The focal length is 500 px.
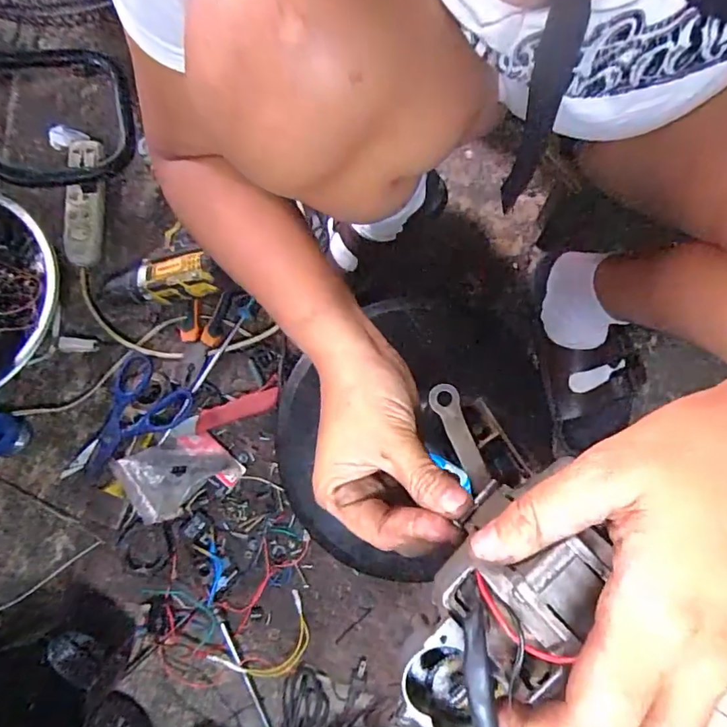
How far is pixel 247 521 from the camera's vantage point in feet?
2.009

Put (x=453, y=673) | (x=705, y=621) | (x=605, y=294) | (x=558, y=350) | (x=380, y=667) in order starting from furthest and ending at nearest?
(x=558, y=350)
(x=380, y=667)
(x=605, y=294)
(x=453, y=673)
(x=705, y=621)

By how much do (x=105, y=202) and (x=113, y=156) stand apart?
6.6 cm

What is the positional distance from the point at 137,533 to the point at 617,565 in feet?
1.931

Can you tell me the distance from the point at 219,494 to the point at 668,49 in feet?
1.909

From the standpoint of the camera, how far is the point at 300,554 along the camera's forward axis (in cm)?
60.6

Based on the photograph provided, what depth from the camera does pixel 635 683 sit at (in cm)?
14.0

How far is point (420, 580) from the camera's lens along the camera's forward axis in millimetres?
579

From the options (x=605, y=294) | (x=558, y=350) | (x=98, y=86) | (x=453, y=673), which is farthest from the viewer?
(x=98, y=86)

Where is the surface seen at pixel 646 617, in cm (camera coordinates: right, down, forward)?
(8.4, 7.5, 14.4)

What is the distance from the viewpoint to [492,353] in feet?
2.221

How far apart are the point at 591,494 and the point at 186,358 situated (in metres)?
0.566

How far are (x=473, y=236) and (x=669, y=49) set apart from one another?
474mm

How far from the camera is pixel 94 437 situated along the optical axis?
2.105 feet

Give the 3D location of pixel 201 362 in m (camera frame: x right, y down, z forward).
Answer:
(-0.207, 0.000, 0.647)

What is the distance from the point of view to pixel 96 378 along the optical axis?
0.671 m

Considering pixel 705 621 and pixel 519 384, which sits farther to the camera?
pixel 519 384

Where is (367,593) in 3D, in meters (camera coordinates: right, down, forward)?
(0.005, 0.273, 0.583)

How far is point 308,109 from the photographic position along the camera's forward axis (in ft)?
0.734

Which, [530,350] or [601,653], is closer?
[601,653]

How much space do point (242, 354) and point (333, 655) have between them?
0.383 m

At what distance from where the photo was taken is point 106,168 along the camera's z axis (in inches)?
27.59

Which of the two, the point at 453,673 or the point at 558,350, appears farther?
the point at 558,350
